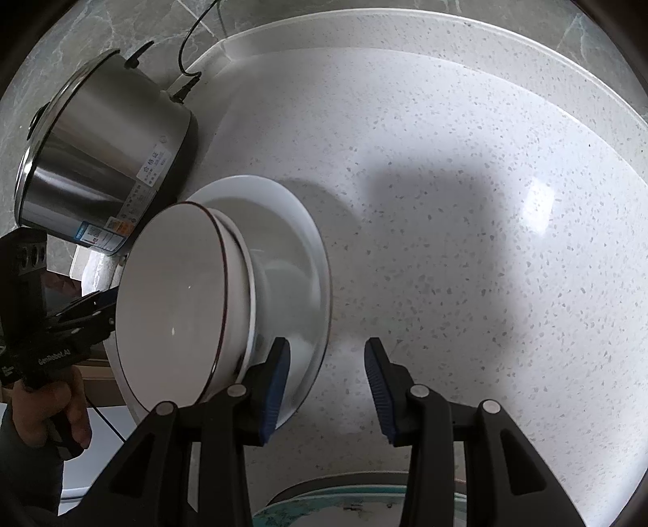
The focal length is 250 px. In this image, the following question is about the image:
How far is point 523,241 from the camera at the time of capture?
133mm

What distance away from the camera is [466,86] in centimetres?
16.3

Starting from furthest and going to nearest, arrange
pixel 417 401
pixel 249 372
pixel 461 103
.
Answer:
pixel 461 103
pixel 249 372
pixel 417 401

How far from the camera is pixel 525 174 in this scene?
13.6 cm

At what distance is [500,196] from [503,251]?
44 mm

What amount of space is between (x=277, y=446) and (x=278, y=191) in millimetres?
187

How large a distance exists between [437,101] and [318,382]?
10.42 inches

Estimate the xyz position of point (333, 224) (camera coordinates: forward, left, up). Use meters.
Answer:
(0.188, -0.007, 0.042)

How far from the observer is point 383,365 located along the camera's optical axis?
0.306 ft

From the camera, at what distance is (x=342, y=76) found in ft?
0.717

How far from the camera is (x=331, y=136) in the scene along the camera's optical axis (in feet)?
0.672

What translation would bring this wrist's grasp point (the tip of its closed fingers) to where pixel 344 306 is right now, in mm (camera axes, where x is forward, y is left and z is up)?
(43, -13, 18)

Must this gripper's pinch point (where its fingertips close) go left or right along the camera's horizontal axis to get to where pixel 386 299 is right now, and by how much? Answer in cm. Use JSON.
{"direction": "right", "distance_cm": 4.0}

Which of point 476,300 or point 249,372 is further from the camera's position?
point 476,300

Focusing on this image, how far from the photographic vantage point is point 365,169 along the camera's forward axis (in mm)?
186

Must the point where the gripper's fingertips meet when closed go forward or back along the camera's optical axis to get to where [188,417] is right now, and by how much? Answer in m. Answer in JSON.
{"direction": "back", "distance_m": 0.063}

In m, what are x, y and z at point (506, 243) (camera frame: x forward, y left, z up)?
(0.138, -0.127, 0.025)

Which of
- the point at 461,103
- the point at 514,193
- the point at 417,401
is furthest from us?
the point at 461,103

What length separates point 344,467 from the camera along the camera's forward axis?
0.144m

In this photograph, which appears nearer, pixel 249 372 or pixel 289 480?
pixel 249 372

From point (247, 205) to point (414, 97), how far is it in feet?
0.621

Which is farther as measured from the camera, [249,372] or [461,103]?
[461,103]

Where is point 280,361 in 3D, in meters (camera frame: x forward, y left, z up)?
(0.099, 0.018, -0.034)

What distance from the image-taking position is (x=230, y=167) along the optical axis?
248 mm

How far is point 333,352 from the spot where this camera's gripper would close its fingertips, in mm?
43

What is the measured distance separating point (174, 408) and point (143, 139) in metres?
0.278
